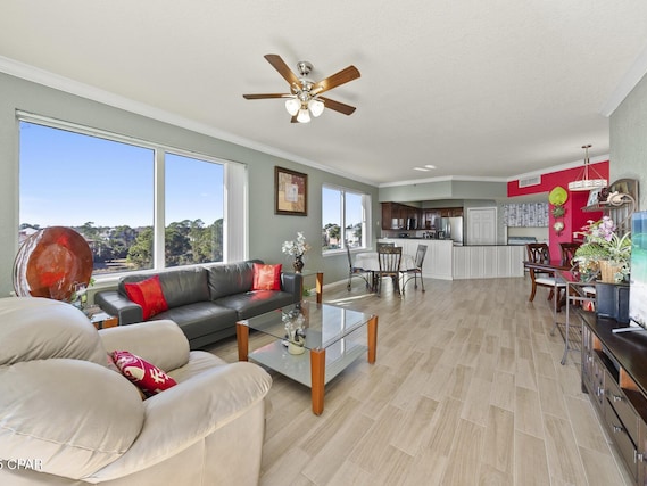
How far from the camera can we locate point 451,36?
1787 millimetres

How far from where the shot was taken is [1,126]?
2.16 meters

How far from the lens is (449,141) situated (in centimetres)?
397

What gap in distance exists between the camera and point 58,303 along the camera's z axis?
1071mm

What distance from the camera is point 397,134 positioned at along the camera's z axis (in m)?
3.69

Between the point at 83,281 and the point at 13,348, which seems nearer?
the point at 13,348

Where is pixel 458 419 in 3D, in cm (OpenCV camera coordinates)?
(89, 116, 173)

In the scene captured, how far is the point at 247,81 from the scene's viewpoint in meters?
2.37

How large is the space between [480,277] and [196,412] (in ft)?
23.7

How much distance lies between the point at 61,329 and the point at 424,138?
4183 millimetres

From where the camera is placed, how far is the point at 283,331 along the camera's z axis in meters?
2.22

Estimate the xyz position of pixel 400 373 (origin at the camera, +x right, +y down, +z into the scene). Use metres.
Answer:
(0.67, 1.13, 2.27)

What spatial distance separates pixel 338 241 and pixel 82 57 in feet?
15.9

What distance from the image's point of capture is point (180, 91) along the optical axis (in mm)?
2579

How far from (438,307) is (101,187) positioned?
4690mm

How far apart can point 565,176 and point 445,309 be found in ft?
12.5

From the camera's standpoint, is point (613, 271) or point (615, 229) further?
point (615, 229)

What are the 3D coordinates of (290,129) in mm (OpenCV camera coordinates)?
(-435, -1518, 3522)

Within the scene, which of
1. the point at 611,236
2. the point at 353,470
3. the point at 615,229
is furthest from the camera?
the point at 615,229

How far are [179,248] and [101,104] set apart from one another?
167cm

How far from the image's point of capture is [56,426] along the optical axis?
2.13 feet

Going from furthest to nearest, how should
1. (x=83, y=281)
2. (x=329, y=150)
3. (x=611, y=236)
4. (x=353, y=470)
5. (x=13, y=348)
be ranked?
1. (x=329, y=150)
2. (x=611, y=236)
3. (x=83, y=281)
4. (x=353, y=470)
5. (x=13, y=348)

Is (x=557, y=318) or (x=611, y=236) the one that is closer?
(x=611, y=236)
